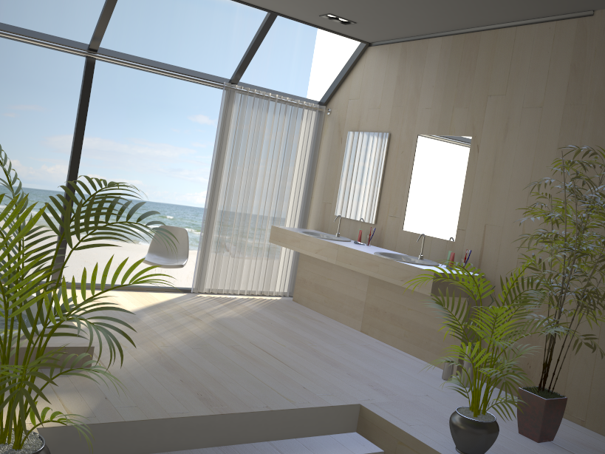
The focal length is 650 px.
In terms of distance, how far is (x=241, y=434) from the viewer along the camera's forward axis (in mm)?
3577

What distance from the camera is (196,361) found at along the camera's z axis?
4360 mm

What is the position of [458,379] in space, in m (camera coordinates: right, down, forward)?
(0.86, 0.84, 3.63)

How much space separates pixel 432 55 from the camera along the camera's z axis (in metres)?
5.71

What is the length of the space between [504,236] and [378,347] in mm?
1433

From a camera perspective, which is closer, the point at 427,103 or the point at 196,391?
the point at 196,391

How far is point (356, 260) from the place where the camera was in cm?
550

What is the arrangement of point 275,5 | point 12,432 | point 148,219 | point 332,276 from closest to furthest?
point 12,432, point 275,5, point 332,276, point 148,219

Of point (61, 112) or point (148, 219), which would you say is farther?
point (148, 219)

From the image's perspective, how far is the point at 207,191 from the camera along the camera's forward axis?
6378 millimetres

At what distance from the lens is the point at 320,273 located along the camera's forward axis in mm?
6622

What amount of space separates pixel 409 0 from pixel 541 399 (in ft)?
9.75

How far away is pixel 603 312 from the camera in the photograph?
4.16 metres

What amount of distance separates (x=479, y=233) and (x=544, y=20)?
1672 mm

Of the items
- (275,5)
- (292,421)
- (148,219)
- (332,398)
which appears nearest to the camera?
(292,421)

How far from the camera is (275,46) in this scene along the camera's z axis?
1676cm

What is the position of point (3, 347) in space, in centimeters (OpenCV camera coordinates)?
(-98, 39, 221)

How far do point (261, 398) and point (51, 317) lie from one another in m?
1.78

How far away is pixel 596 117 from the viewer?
169 inches

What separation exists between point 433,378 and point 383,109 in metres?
2.66

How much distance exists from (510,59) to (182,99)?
40.6 feet

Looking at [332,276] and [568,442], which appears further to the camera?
[332,276]

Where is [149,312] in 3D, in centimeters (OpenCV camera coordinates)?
(-126, 70, 551)
